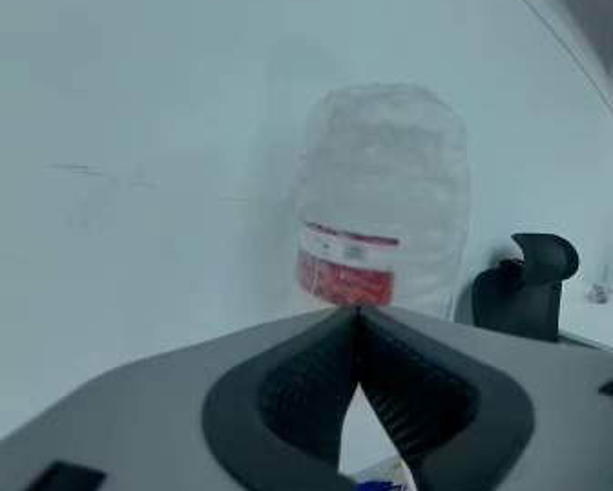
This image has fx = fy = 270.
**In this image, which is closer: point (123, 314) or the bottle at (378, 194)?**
bottle at (378, 194)

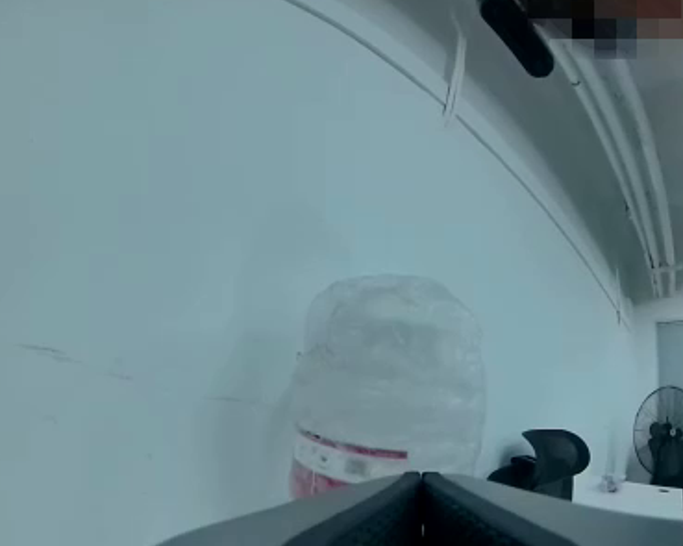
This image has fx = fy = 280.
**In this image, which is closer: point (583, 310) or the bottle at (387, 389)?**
bottle at (387, 389)

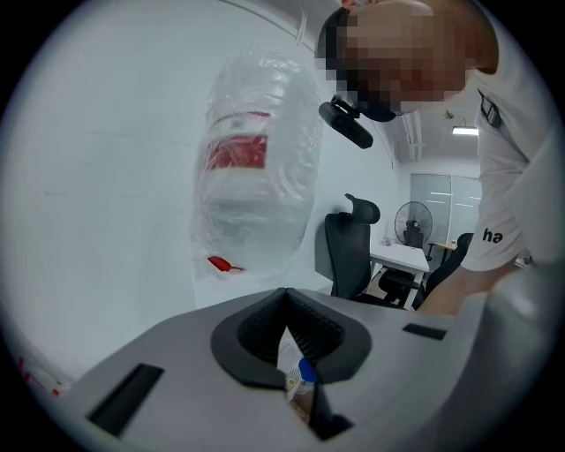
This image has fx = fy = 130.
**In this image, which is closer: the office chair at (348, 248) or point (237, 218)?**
point (237, 218)

